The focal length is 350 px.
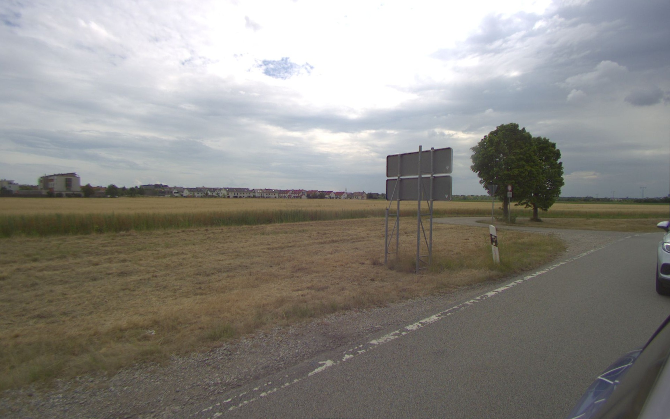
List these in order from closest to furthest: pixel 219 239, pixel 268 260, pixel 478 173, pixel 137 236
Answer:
1. pixel 268 260
2. pixel 219 239
3. pixel 137 236
4. pixel 478 173

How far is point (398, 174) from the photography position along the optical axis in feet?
31.3

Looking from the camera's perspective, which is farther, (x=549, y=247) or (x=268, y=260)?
(x=549, y=247)

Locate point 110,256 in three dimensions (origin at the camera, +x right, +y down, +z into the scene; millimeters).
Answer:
(-6025, 1338, 9491)

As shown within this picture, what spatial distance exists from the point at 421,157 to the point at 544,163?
2980 cm

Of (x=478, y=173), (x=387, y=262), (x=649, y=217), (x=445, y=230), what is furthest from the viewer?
(x=649, y=217)

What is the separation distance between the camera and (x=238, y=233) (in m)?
16.3

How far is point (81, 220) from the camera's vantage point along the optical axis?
625 inches

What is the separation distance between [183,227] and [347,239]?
29.4 ft

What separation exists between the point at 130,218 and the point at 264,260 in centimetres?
1096

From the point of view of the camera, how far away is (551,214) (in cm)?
4224

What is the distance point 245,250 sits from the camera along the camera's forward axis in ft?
35.3

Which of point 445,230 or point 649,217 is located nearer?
point 445,230

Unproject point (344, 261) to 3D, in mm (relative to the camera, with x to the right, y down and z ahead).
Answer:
(376, 1478, 9532)

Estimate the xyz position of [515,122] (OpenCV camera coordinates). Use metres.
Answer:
(15.87, -6.88, 29.64)

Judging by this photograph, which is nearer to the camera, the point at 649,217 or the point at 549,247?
the point at 549,247

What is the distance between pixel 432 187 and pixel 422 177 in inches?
18.5

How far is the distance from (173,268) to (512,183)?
27922 mm

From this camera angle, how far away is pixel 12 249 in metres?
10.4

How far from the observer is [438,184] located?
8.57m

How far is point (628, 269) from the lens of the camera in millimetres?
7891

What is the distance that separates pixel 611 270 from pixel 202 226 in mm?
17086

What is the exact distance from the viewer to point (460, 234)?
17.2 meters
